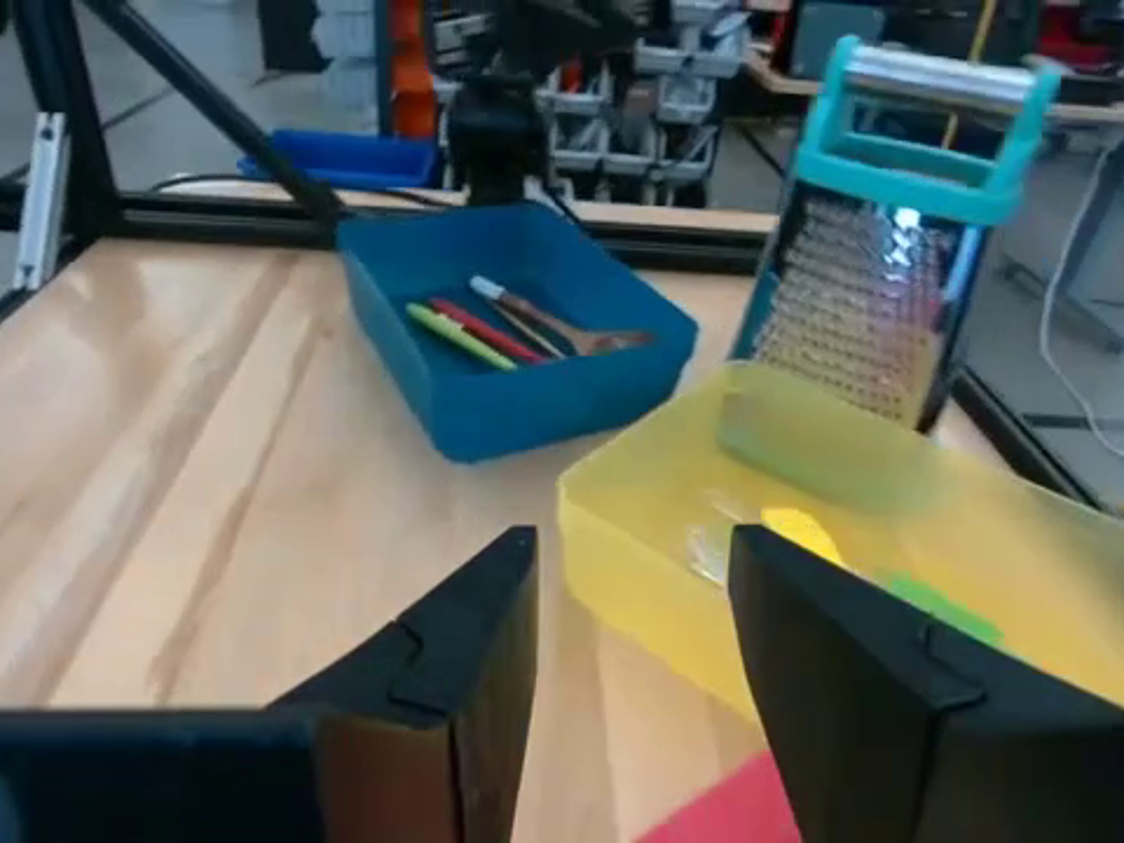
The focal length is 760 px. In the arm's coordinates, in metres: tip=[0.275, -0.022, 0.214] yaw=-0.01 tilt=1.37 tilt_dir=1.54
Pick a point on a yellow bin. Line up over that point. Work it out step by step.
Yellow bin: at (1073, 588)
Going straight down, the gripper lands: below the picture
Gap right in the picture: about 0.259 m
Gap up in the picture: about 0.192 m
Picture right, in the arm's axes = (cos(yaw), sin(yaw)) = (cos(-0.01), sin(-0.01)) = (1.000, -0.010)
Picture up, in the arm's axes = (-sin(yaw), cos(yaw)) = (0.010, 1.000)
Move = gap right * picture right + gap up * picture up = 0.259 * (1.000, -0.010) + 0.192 * (0.010, 1.000) = (0.261, 0.189) m
Target = tip + move = (0.275, -0.022) + (0.261, 0.189) = (0.536, 0.167) m
Distance to move = sqrt(0.261^2 + 0.189^2) = 0.322 m
Already lined up (within 0.02 m)? 0.322 >= 0.02, so no
